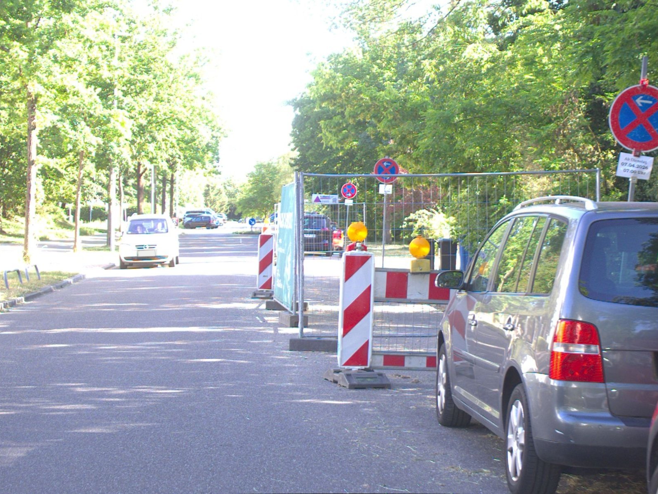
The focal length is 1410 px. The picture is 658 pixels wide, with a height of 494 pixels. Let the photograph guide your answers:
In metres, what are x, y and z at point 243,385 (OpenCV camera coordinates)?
(-0.77, 1.24, 12.77)

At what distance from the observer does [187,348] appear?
1623 centimetres

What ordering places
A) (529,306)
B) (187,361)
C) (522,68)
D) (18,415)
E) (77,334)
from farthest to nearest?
1. (522,68)
2. (77,334)
3. (187,361)
4. (18,415)
5. (529,306)

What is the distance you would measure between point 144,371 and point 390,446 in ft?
16.4

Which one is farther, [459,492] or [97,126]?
[97,126]

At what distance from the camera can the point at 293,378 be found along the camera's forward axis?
522 inches

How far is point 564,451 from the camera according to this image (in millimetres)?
7090

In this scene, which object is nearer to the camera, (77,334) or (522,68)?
(77,334)

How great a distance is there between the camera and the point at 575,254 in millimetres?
7266

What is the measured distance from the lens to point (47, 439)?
9.76 m

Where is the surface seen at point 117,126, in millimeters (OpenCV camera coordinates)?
(-7518, -4256, 50231)

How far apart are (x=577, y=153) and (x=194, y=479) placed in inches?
578

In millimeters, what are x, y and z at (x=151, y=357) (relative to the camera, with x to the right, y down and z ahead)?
(-1912, 1185, 15258)

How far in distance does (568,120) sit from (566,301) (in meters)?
14.3

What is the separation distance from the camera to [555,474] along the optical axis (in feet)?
24.0

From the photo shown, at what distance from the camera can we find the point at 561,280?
25.0 feet

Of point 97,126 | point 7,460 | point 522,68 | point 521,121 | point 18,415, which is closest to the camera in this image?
point 7,460

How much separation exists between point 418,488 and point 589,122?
15252 mm

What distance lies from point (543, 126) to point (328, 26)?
10.6 meters

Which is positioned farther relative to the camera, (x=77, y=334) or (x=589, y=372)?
(x=77, y=334)

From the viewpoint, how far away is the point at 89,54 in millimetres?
35221

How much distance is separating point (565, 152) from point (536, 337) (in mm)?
13058

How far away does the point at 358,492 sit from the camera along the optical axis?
309 inches
